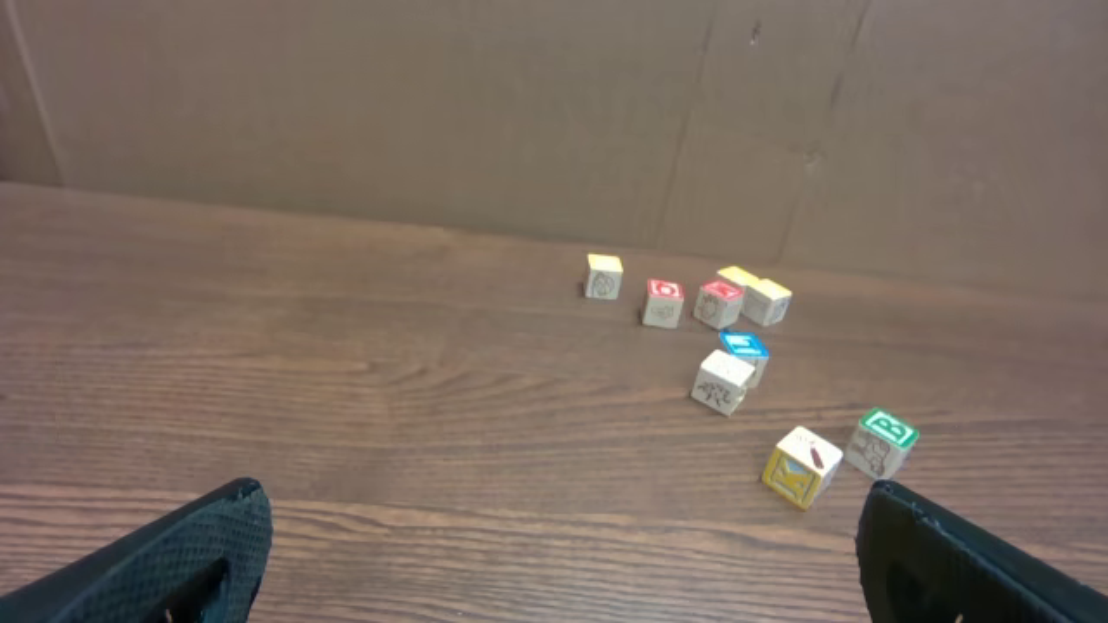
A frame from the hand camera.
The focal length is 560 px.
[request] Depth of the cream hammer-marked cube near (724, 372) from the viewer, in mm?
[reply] 386 mm
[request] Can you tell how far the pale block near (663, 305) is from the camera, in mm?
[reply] 475 mm
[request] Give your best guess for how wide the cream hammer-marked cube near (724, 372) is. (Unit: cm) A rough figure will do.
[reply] 3 cm
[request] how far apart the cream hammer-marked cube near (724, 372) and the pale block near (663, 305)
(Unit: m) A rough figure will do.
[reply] 0.10 m
